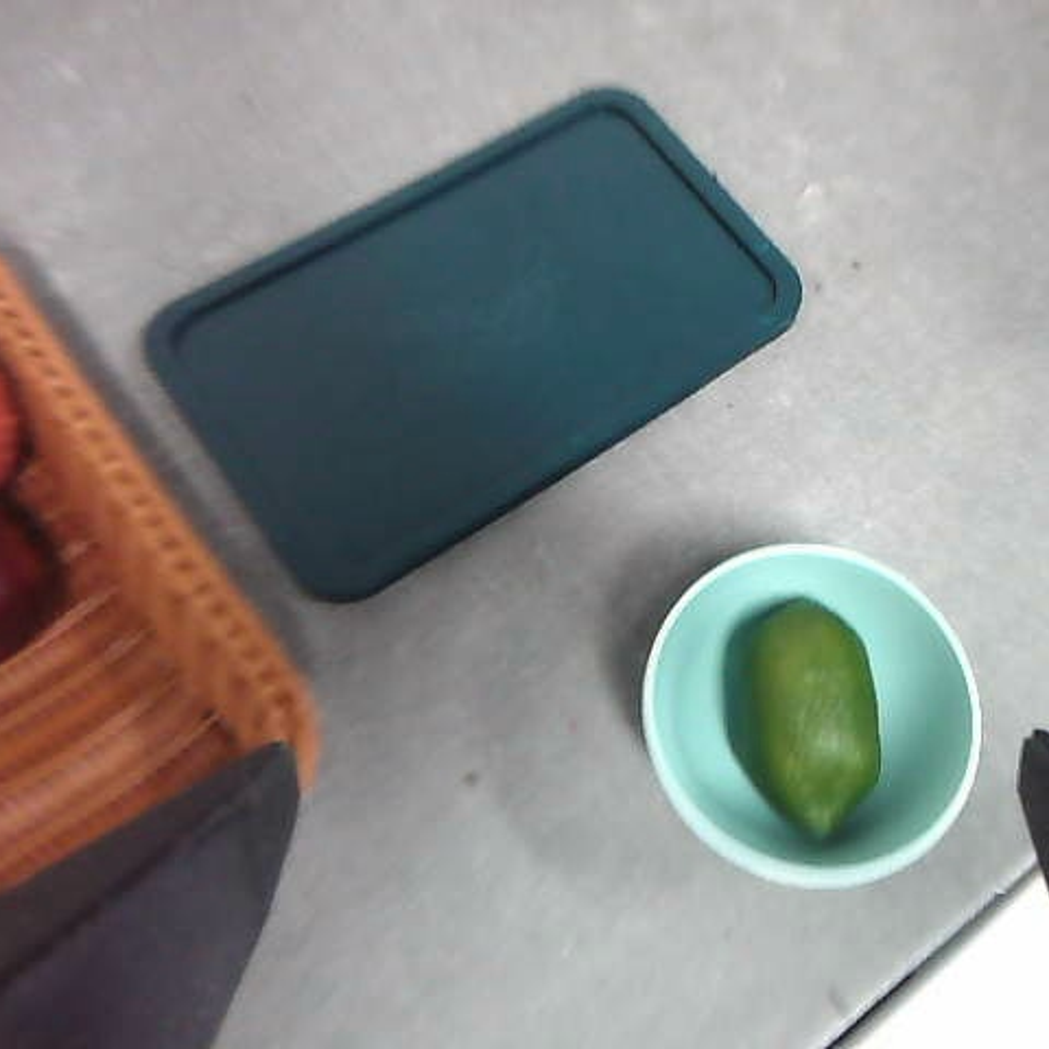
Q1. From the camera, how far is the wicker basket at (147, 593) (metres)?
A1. 0.361

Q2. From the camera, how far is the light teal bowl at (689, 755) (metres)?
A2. 0.377

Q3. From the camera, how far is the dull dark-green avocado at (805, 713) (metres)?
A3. 0.361

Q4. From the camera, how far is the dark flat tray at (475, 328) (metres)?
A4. 0.452

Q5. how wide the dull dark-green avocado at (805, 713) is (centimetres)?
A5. 4.7

